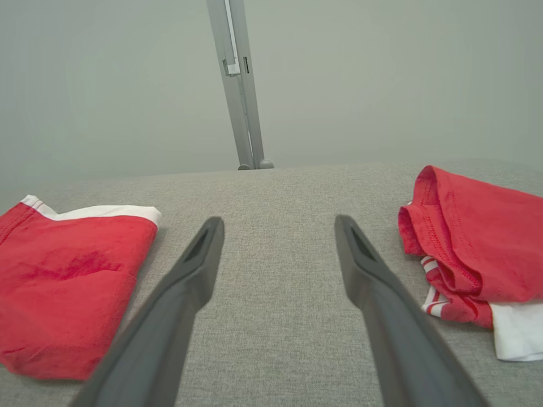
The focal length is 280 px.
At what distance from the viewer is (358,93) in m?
0.625

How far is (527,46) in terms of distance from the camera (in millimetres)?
535

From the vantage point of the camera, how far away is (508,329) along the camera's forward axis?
17.8cm

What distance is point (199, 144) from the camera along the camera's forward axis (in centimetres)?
72.1

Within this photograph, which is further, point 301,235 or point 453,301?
point 301,235

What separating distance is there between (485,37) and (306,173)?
19.71 inches

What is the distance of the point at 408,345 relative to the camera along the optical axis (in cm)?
6.2

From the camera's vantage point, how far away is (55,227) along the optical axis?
26.9 cm

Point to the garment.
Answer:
[48, 282]

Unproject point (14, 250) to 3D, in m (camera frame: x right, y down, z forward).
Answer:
(-0.231, 0.042, 0.241)

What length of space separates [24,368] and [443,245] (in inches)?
12.43

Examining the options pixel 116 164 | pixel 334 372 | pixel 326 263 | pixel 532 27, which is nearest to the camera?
pixel 334 372

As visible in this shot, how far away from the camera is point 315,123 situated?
669 millimetres

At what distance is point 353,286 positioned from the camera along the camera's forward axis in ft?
0.284

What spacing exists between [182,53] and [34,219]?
0.485m

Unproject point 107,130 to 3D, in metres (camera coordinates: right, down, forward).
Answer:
(-0.429, -0.190, 0.722)

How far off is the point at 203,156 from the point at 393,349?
722 millimetres

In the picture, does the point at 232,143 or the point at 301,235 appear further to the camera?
the point at 232,143
